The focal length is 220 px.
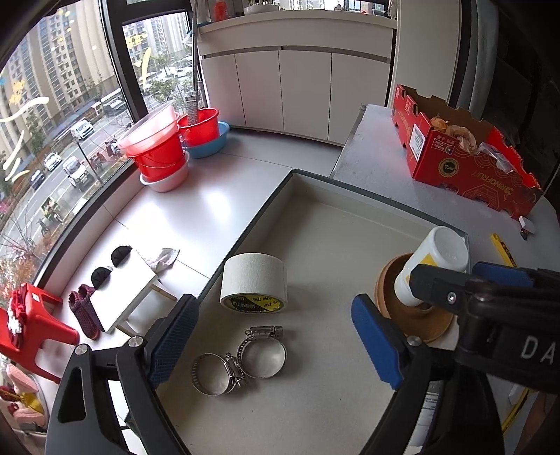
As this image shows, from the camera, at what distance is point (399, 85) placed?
303mm

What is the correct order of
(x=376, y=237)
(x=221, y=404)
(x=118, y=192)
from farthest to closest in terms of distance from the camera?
1. (x=118, y=192)
2. (x=376, y=237)
3. (x=221, y=404)

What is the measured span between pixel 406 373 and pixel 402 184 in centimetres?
26.7

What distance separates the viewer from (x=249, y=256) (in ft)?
0.472

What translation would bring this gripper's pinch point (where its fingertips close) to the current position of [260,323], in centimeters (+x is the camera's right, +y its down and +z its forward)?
(-1.1, 3.2, 3.1)

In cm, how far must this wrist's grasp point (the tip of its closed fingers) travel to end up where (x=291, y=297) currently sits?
4.6

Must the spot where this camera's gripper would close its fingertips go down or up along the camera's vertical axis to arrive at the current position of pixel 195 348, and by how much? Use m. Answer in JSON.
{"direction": "down", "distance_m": 0.049}

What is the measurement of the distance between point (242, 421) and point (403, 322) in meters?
0.145

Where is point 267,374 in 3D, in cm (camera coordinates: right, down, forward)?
(-0.6, 10.1, 13.8)

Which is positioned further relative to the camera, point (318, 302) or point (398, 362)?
point (318, 302)

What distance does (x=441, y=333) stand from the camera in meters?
0.125

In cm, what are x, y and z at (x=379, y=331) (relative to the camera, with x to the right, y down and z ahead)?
(4.3, 3.8, 7.5)

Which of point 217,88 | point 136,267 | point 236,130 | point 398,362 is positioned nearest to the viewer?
point 398,362

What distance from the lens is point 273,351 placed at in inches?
5.80

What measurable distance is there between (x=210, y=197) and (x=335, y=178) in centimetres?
89.0

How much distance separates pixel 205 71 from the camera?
1050 mm

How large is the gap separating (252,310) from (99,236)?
130.9cm

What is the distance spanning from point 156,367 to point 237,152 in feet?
4.409

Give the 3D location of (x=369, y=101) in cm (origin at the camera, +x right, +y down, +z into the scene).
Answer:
(46.9, -67.9, 82.6)

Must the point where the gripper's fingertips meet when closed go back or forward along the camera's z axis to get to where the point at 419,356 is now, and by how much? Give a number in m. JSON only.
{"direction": "back", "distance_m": 0.075}

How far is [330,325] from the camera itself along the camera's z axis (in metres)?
0.156

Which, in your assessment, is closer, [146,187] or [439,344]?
[439,344]

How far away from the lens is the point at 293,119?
113.6cm

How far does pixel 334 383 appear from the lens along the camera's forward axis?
129mm

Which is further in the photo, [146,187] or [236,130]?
[236,130]

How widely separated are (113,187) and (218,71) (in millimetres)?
960

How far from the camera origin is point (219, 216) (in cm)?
96.4
